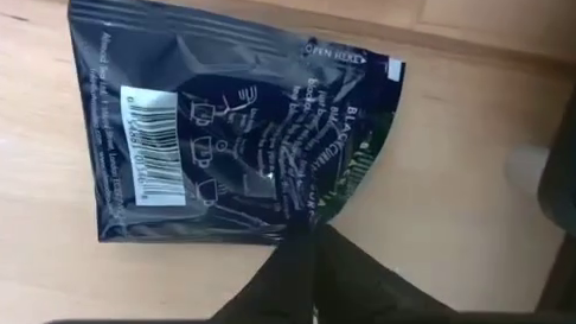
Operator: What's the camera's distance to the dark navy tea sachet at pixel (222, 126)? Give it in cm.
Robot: The camera sees the dark navy tea sachet at pixel (222, 126) at a depth of 8.9 cm.
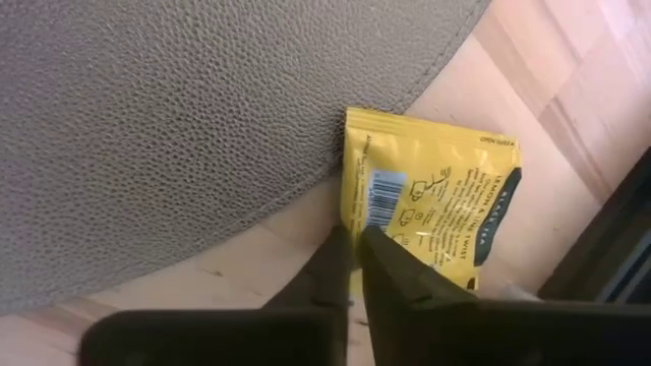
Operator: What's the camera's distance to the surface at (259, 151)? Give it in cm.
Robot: The camera sees the surface at (259, 151) at a depth of 9.5 cm.
